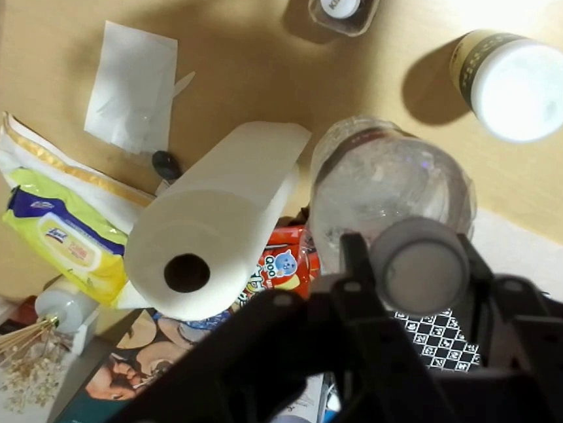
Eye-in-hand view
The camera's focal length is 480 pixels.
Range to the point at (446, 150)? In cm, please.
62.8 cm
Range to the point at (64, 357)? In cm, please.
82.6 cm
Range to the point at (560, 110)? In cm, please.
38.8 cm
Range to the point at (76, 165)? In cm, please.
73.8 cm
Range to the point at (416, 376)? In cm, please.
8.5 cm
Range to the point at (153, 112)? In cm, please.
68.2 cm
